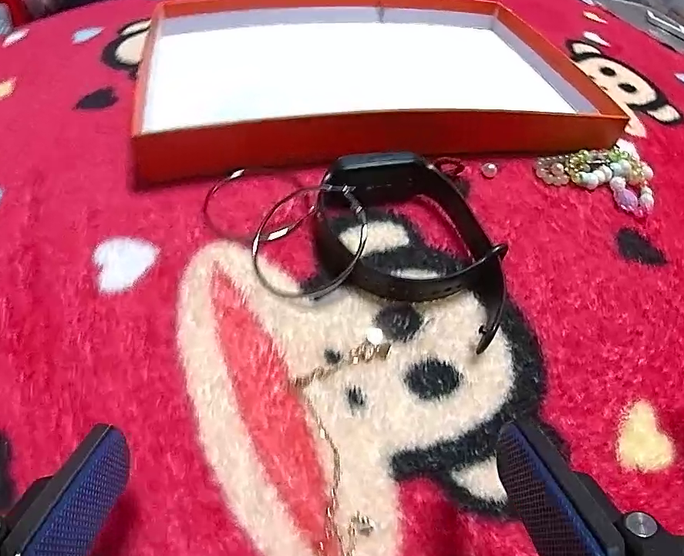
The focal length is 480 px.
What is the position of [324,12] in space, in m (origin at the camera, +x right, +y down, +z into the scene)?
(-0.013, -0.247, 0.392)

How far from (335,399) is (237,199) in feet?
0.404

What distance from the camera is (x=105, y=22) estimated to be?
42.0 centimetres

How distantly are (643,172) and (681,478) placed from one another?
0.731ft

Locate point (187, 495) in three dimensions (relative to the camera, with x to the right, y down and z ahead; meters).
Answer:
(-0.055, 0.078, 0.151)

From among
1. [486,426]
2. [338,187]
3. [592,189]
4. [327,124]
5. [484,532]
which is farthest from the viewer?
[592,189]

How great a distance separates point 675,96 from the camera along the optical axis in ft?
1.323

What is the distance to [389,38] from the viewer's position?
1.277 ft

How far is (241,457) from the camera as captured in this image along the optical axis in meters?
0.162

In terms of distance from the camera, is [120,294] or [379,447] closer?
[379,447]

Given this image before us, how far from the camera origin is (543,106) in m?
0.343

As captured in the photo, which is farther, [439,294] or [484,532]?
[439,294]

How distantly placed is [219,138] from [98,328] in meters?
0.115

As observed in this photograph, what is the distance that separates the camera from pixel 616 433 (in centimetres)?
17.5

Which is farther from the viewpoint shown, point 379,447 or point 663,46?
point 663,46

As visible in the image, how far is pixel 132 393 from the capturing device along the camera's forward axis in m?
0.174

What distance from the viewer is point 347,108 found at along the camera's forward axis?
12.04 inches

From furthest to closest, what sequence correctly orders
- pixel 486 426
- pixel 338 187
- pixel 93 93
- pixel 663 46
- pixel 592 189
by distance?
pixel 663 46
pixel 93 93
pixel 592 189
pixel 338 187
pixel 486 426

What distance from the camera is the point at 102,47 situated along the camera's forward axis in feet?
1.235

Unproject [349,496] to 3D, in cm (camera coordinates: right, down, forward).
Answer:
(0.4, 7.8, 15.7)

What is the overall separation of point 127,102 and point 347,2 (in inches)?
8.83

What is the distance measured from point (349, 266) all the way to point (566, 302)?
11.0cm
